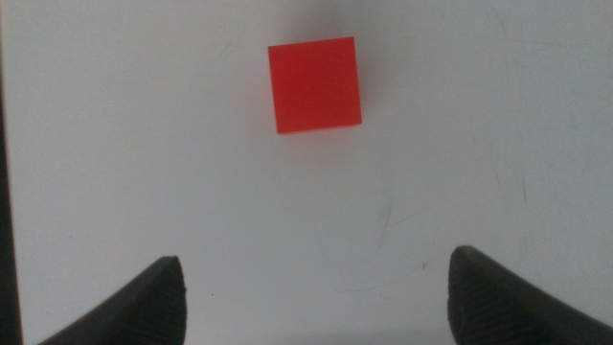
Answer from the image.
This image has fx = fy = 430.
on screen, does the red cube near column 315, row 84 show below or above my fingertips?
above
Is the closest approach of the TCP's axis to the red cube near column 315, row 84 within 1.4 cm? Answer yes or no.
no
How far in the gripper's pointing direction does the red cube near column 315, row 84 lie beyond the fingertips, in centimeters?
14.3
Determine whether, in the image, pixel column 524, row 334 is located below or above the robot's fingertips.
below
